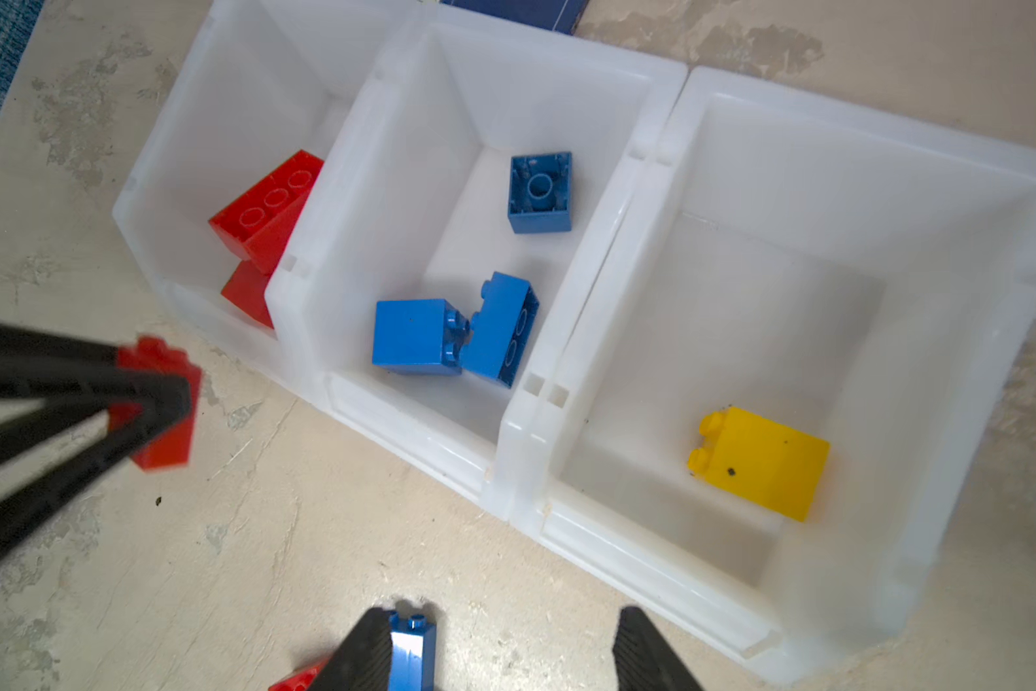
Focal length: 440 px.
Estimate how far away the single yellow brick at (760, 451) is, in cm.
16.6
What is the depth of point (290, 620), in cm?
25.7
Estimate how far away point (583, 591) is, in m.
0.22
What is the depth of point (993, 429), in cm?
18.9
